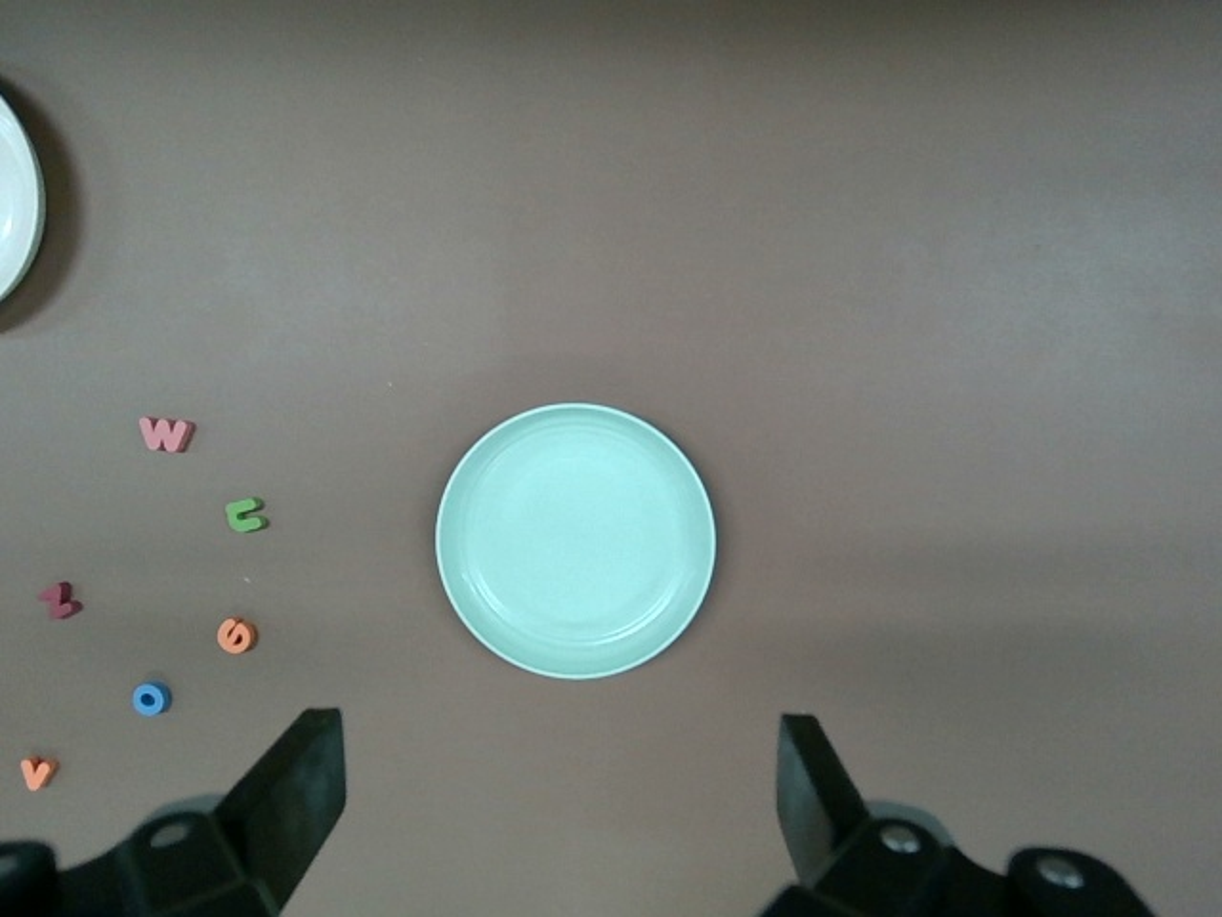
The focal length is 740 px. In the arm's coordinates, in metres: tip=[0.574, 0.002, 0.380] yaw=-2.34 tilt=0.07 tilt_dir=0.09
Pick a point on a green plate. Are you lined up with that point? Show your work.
Green plate: pixel (575, 543)
Going straight down, the gripper lands at: (623, 507)
Error right in the image ≈ -0.036 m
Error up in the image ≈ -0.026 m
Image right, in the arm's axes = (cos(yaw), sin(yaw)) = (cos(-2.34), sin(-2.34)) = (-0.696, -0.718)
Image up, in the arm's axes = (-sin(yaw), cos(yaw)) = (0.718, -0.696)
Move = error right × image right + error up × image up = -0.036 × (-0.696, -0.718) + (-0.026) × (0.718, -0.696) = (0.006, 0.044) m
New position = tip + move = (0.574, 0.002) + (0.006, 0.044) = (0.580, 0.046) m
Length of the move = √(0.006² + 0.044²) = 0.044 m
Lined up (within 0.02 m)? 0.044 ≥ 0.02, so no
